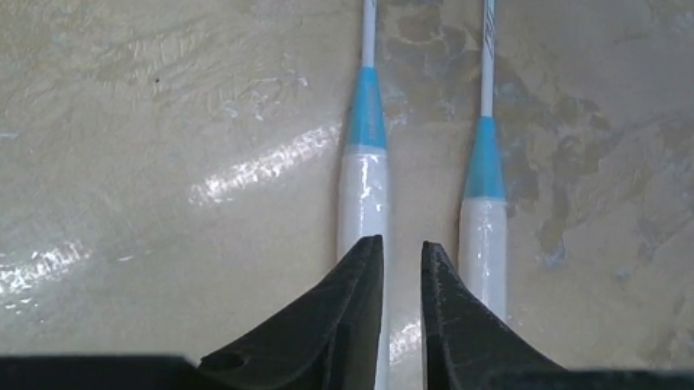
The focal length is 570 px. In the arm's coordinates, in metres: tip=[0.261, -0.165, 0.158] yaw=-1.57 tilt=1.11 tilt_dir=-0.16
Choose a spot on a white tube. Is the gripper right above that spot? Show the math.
White tube: pixel (483, 225)
Where the gripper would land: (319, 272)
Offset right in the image: about 0.081 m
Offset up in the image: about 0.025 m
Image right, in the arm's axes = (cos(yaw), sin(yaw)) = (cos(-1.57), sin(-1.57)) = (0.001, -1.000)
Image up, in the arm's axes = (-sin(yaw), cos(yaw)) = (1.000, 0.001)
Move = offset right * image right + offset up * image up = 0.081 * (0.001, -1.000) + 0.025 * (1.000, 0.001) = (0.025, -0.081) m
New position = tip + move = (0.261, -0.165) + (0.025, -0.081) = (0.286, -0.246) m
Length of the move = sqrt(0.025^2 + (-0.081)^2) = 0.085 m
Lined up (within 0.02 m)? 0.085 >= 0.02, so no
